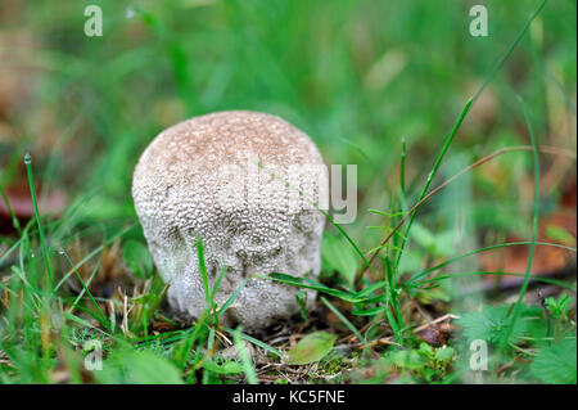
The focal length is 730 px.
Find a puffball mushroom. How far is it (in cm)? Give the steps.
Position in the image: (233, 211)
Edge pixels: (212, 113), (256, 327)
Size in pixels = sqrt((256 - 212)^2 + (327 - 113)^2) = 218 px
True size ≈ 7.2 cm
Distance from the camera = focal length * true size / size in pixels = 730 * 7.2 / 218 = 24.1 cm
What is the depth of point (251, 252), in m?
0.240
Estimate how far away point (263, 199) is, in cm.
23.4
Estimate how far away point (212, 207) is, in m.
0.232
